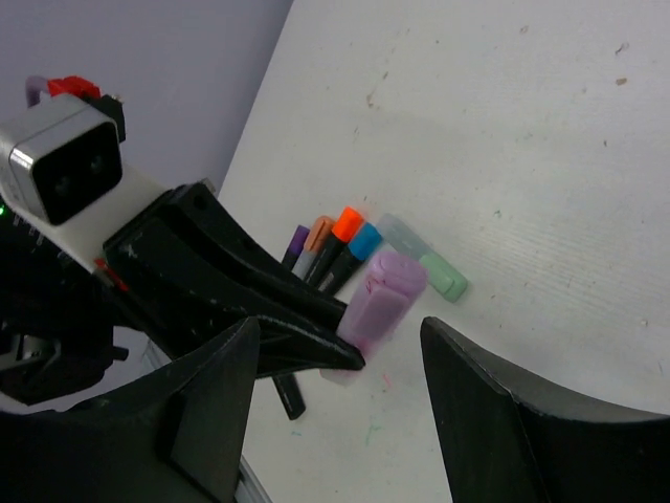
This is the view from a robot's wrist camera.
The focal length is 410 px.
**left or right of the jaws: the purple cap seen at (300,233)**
left

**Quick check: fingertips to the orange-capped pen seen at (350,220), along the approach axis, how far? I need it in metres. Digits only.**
0.234

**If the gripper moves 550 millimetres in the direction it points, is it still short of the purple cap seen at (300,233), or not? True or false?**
False

